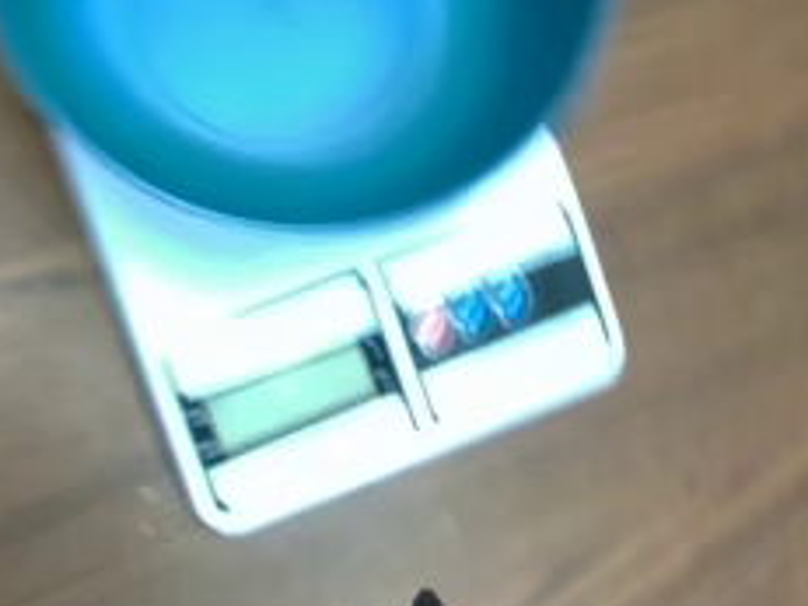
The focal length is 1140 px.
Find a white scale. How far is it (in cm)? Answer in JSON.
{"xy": [348, 348], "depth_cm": 36.2}
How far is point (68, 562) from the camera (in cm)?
35.1
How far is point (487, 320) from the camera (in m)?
0.376
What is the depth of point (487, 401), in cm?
37.6
